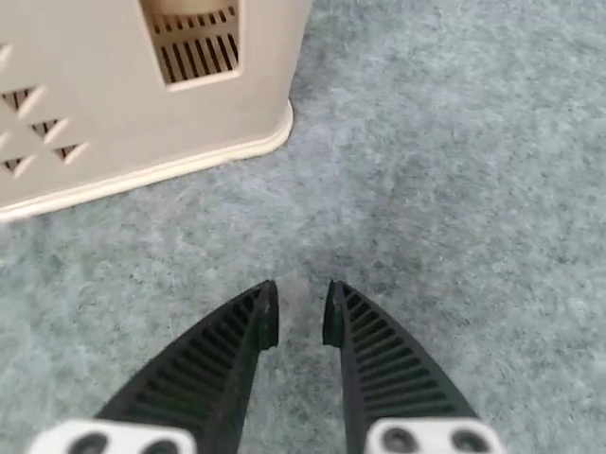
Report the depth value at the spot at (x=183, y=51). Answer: 15 centimetres
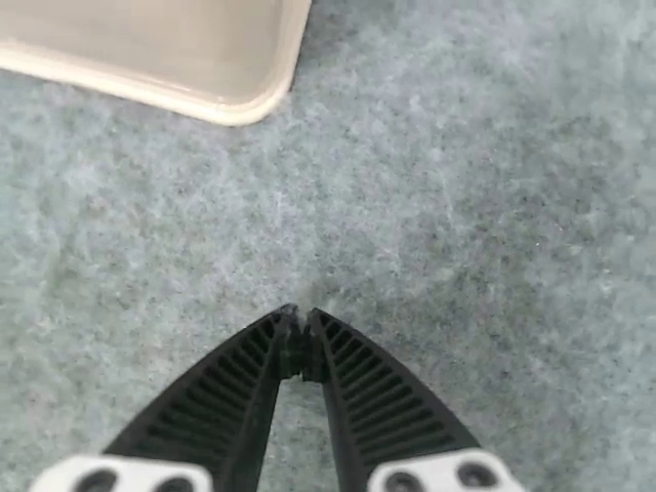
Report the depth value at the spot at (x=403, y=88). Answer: 14 centimetres
